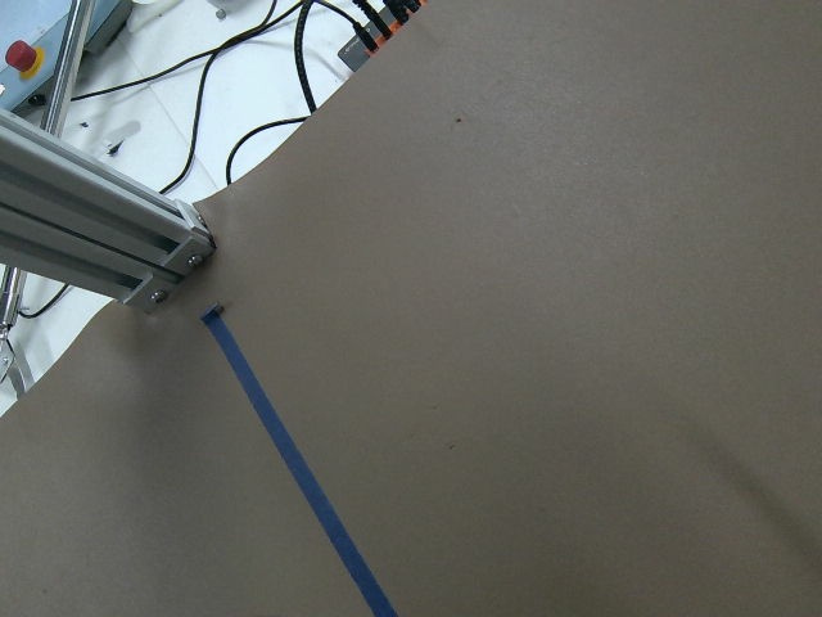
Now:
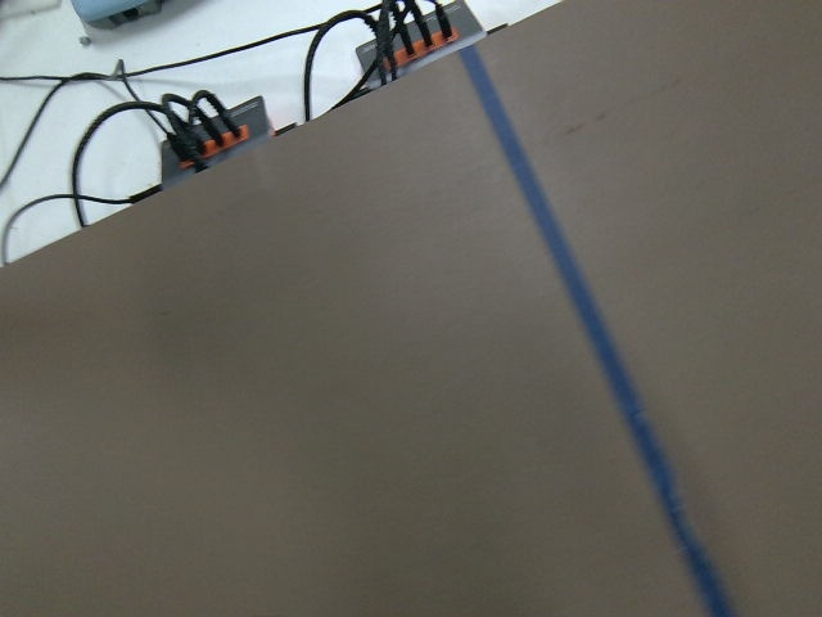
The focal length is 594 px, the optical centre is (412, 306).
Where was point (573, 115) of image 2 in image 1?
out of view
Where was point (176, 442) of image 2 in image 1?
[525, 222]
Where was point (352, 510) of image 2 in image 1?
[760, 198]
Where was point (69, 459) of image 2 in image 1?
[416, 283]
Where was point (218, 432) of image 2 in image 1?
[568, 194]
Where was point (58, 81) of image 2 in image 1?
[209, 56]
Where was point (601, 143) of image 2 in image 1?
out of view
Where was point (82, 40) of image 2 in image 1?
[219, 14]
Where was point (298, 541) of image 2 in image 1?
[712, 250]
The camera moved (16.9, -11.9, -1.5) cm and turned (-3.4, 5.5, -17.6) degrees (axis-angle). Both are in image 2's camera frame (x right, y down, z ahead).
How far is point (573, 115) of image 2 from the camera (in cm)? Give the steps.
In image 1: out of view, so can't triangulate
Depth by eye ≈ 32.4 cm
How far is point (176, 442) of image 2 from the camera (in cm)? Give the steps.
In image 1: (525, 222)
Lens distortion: small
Without the rotation = (525, 222) rotated by (3.4, -5.5, 17.6) degrees = (494, 217)
Parallax in x = 494 − 176 = 318 px
Pixels from centre = 494 − 412 = 82 px
Depth = (focal length × move right − pixels from centre × move ahead) / parallax = (594 × 16.9 − 82 × (-1.5)) / 318 = (10038.6 − (-123)) / 318 = 10161.6 / 318 = 32.0 cm
